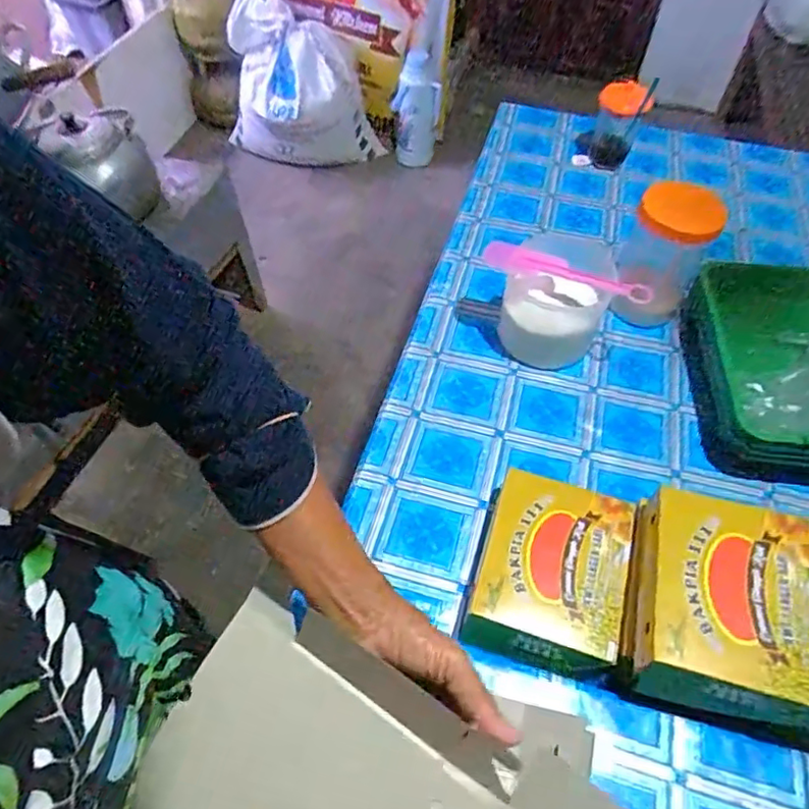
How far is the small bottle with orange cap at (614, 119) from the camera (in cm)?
98.8
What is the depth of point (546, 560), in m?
0.54
